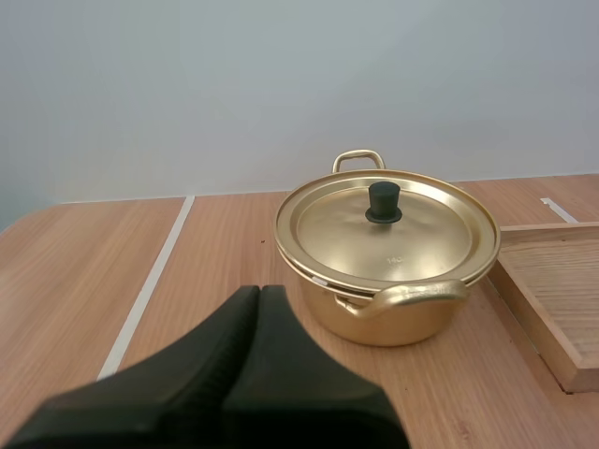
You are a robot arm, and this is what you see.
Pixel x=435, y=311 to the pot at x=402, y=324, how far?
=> 0.9 in
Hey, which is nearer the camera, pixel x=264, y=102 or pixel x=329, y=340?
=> Pixel x=329, y=340
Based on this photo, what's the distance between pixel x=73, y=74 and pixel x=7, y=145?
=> 5.5 in
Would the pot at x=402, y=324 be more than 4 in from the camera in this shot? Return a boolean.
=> True
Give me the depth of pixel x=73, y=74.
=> 16.1 in
